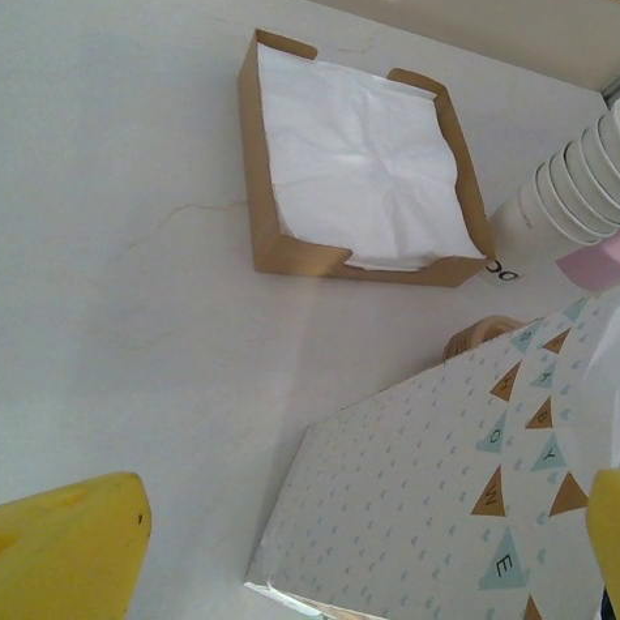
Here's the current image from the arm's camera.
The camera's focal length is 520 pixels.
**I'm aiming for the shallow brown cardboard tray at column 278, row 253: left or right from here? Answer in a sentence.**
In this image, the shallow brown cardboard tray sits on the gripper's left.

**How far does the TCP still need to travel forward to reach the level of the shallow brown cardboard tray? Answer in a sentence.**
Measured along the approach axis, the fingertips are short of the shallow brown cardboard tray by 292 mm.

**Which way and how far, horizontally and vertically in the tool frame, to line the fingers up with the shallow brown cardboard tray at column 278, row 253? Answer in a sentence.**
Aligning the claw with the shallow brown cardboard tray at column 278, row 253 in the gripper's frame takes 64 mm to the left and 59 mm down.

